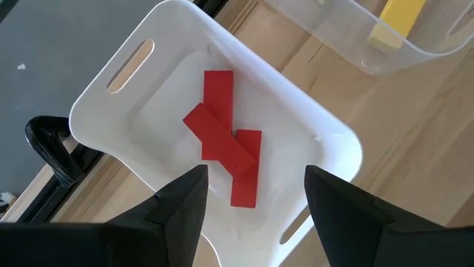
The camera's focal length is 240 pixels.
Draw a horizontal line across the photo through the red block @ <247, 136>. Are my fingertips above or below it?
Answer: The fingertips appear below the red block @ <247, 136> in the photo.
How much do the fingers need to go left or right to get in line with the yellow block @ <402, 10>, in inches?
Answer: For the yellow block @ <402, 10>: 5.9 inches to the right.
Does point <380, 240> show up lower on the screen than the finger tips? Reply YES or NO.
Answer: YES.
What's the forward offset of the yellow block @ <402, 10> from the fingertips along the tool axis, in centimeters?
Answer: Close to 16.5 centimeters.
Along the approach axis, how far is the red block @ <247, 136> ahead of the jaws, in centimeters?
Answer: I'd say 12.7 centimeters.
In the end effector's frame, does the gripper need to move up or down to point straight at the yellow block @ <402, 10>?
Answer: To aim directly at the yellow block @ <402, 10>, the end effector must shift, in its own frame, up.
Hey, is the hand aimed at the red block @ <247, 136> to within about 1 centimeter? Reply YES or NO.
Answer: NO
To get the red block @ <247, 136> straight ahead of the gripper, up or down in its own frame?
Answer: For pointing at the red block @ <247, 136>, the required vertical shift in the gripper's own frame is down.
